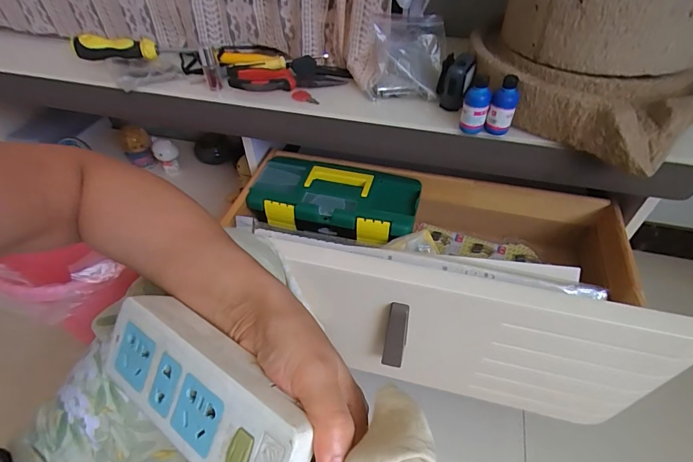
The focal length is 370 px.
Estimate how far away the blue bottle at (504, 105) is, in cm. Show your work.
Opposite edges: (513, 74), (493, 135)
True span ≈ 7.3 cm
Span in the image = √((513 - 493)² + (135 - 74)²) = 64 px
Distance = focal length · true span / span in the image = 370 · 7.3 / 64 = 42.2 cm
